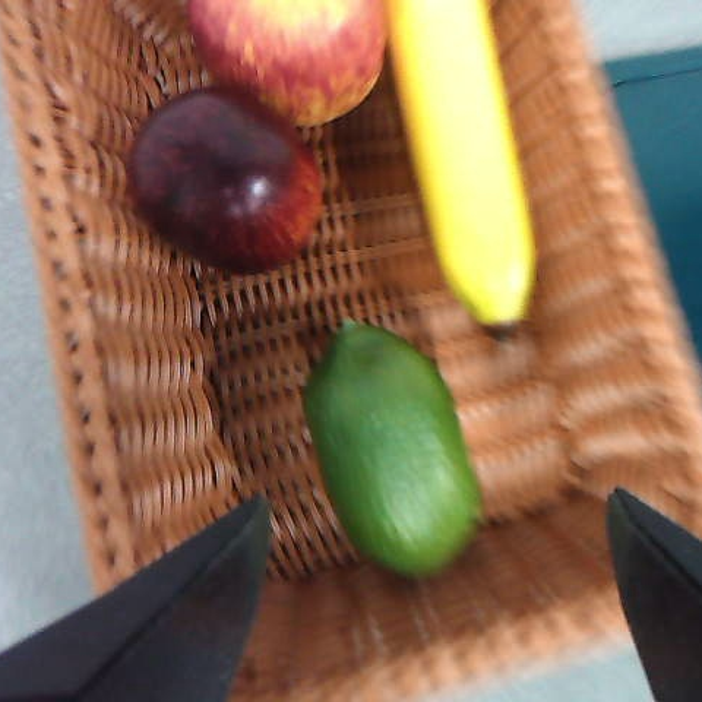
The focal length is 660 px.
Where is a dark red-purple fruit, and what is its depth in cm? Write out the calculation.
Position in the image: (224, 179)
Endpoints: (180, 248), (273, 115)
Size in pixels = √((273 − 180)² + (248 − 115)²) = 162 px
True size ≈ 5.4 cm
Depth = focal length × true size ÷ size in pixels = 660 × 5.4 ÷ 162 = 22.0 cm
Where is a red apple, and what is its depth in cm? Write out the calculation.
Position in the image: (290, 47)
Endpoints: (206, 63), (382, 63)
Size in pixels = 382 − 206 = 176 px
True size ≈ 6.2 cm
Depth = focal length × true size ÷ size in pixels = 660 × 6.2 ÷ 176 = 23.2 cm
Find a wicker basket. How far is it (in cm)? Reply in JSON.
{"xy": [78, 364], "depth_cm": 20.4}
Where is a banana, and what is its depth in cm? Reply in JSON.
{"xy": [464, 163], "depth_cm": 24.4}
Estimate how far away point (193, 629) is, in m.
0.092
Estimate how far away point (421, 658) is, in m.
0.197
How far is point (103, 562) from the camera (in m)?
0.196
